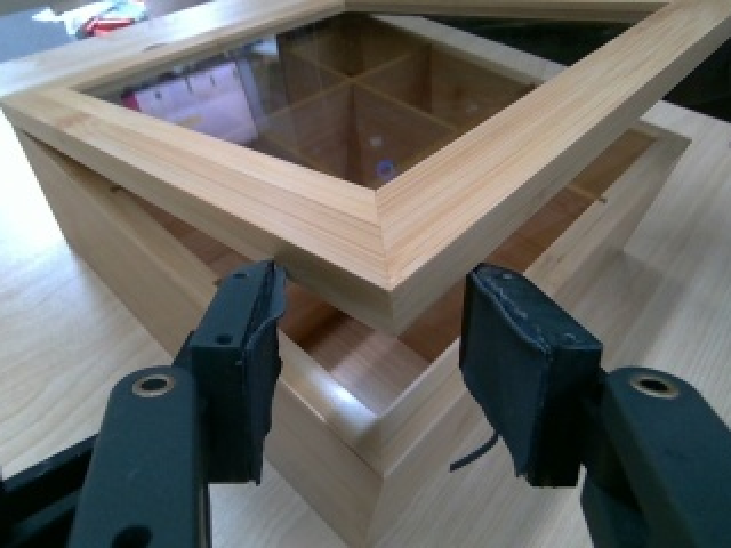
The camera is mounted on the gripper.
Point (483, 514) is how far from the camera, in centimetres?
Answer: ~19.2 cm
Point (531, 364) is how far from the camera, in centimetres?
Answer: ~7.4 cm
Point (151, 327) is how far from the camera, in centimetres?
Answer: ~22.0 cm
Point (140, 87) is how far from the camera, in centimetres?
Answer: ~24.3 cm
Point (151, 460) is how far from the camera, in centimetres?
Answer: ~5.3 cm
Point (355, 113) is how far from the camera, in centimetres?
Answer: ~27.3 cm
